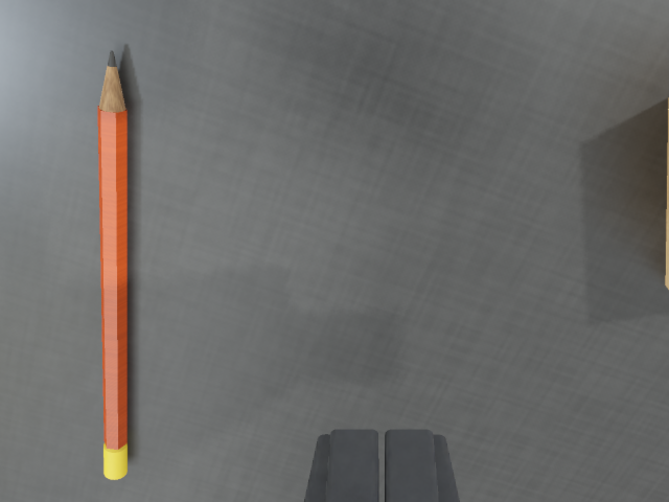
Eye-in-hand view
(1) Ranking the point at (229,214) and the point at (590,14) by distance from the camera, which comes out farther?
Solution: point at (229,214)
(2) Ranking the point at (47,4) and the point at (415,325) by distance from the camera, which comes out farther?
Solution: point at (415,325)
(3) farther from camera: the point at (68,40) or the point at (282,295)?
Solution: point at (282,295)
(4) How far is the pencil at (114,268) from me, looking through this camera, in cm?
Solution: 19.4
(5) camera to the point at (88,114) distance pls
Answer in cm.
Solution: 18.1
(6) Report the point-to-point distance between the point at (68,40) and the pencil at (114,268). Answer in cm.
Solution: 5.9
